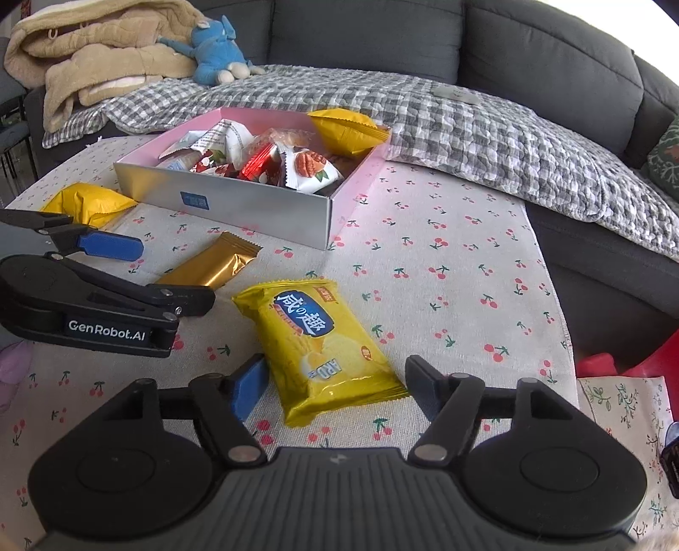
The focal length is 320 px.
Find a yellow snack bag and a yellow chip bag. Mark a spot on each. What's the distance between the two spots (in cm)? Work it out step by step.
Yellow snack bag: pixel (93, 205), depth ≈ 23.3 cm
Yellow chip bag: pixel (324, 360), depth ≈ 12.8 cm
Gap across the image ≈ 25.7 cm
Depth gap = 23.3 - 12.8 = 10.5 cm
Straight-line distance = √(gap across the image² + depth gap²) = √(25.7² + 10.5²) = 27.8 cm
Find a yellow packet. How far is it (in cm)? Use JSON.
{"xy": [347, 132], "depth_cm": 26.3}
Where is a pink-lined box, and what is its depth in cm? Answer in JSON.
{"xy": [284, 213], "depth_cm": 22.4}
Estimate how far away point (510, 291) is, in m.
0.218
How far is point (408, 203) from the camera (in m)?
0.296
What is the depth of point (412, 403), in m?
0.152
